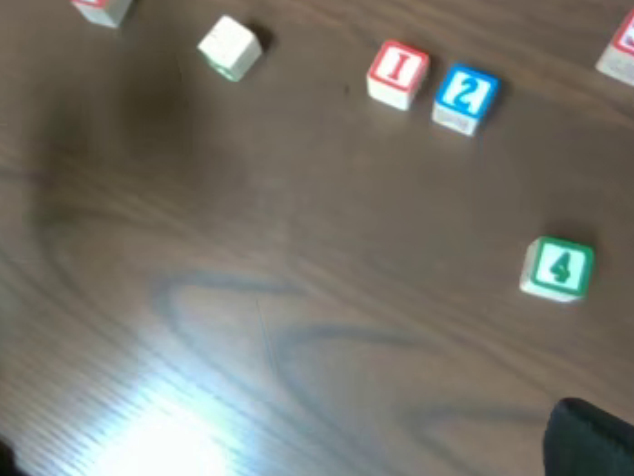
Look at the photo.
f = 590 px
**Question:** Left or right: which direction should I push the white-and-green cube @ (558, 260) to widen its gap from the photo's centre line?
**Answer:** right

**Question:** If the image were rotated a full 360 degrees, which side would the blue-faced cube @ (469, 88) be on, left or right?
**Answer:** right

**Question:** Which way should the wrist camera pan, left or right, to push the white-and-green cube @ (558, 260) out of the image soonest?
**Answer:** left

